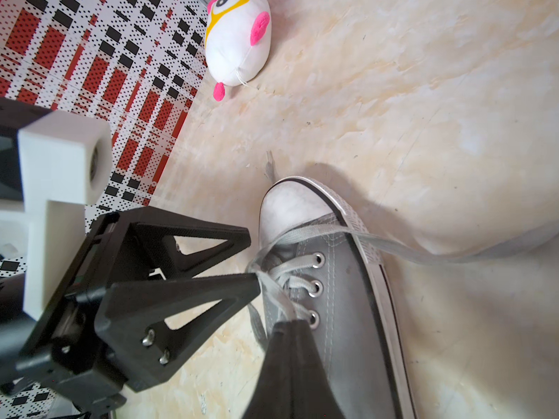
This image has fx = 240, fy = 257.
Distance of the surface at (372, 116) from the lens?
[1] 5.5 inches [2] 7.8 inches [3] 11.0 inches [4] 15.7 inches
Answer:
2
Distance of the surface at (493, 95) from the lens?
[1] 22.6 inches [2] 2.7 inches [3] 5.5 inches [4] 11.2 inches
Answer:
3
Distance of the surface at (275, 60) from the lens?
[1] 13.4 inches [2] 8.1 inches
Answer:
1
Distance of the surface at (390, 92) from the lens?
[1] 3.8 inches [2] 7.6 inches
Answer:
2
